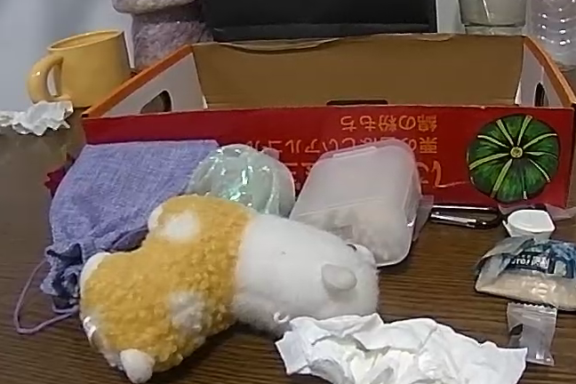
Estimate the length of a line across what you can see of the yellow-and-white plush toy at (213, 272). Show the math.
Physical span ≈ 12.1 cm
Edge pixels: (81, 313), (335, 236)
Apparent span = sqrt((335 - 81)^2 + (313 - 236)^2) = 265 px
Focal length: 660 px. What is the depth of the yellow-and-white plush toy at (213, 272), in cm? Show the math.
Depth = focal length * physical span / apparent span = 660 * 12.1 / 265 = 30.1 cm
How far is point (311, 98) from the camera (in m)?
0.631
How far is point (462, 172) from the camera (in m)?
0.408
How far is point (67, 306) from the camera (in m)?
0.357
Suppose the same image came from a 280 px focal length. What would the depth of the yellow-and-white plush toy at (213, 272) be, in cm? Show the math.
Depth = focal length * physical span / apparent span = 280 * 12.1 / 265 = 12.8 cm
